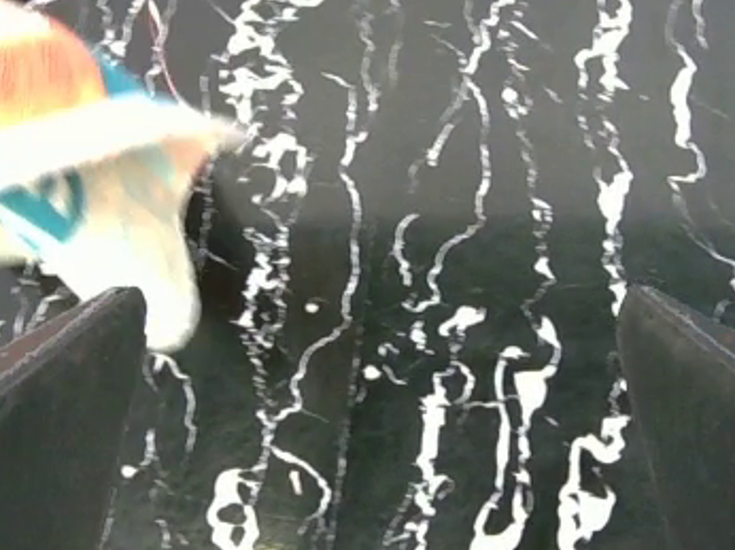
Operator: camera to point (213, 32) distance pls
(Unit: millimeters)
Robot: 525 mm
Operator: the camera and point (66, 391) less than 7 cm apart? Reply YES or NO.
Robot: NO
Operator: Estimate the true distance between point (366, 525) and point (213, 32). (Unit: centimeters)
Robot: 31.4 cm
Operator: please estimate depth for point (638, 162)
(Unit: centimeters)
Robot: 43.3 cm
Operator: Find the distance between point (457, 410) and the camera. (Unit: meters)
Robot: 0.413 m
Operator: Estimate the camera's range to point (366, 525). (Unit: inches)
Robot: 16.0 in
